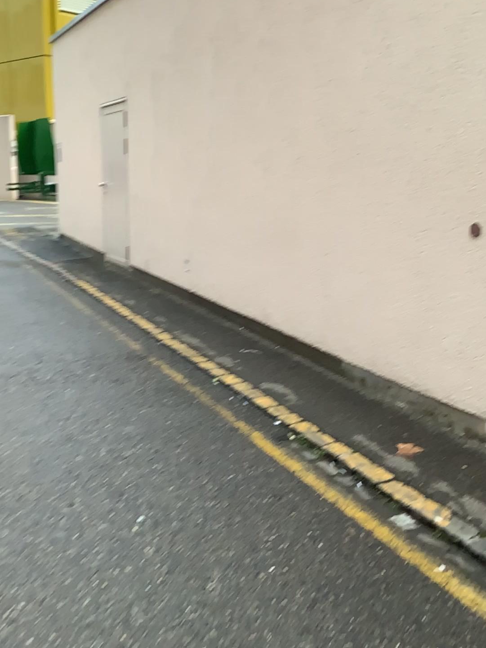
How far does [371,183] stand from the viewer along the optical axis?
4430 mm

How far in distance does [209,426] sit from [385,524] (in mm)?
1296

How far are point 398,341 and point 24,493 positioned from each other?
2.32 metres

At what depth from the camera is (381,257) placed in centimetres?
439

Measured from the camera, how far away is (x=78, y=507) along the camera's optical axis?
3023 millimetres

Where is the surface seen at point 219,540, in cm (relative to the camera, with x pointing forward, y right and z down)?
(284, -9, 86)

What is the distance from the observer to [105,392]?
14.7ft

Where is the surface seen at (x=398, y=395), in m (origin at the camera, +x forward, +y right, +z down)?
(4.41, 0.95, 0.44)

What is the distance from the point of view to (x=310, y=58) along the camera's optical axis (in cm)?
488

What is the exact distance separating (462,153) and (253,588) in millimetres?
2416

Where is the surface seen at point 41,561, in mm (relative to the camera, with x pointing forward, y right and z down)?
(2600, -734, 861)

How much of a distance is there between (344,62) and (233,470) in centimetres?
270

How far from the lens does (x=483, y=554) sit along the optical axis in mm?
2856

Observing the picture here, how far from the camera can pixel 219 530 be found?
9.59 feet

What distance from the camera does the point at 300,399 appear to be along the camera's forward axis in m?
4.48

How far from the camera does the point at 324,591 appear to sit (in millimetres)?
2553
